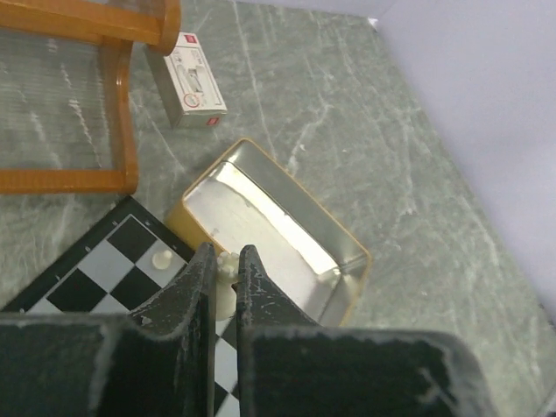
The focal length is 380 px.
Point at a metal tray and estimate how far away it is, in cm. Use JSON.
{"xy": [244, 207], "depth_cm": 41.0}
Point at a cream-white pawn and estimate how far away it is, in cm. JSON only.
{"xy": [226, 261], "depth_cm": 12.7}
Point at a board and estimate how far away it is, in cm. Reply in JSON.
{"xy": [102, 277], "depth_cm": 29.9}
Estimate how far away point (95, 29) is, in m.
0.225
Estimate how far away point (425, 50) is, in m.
0.728
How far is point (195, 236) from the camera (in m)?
0.331
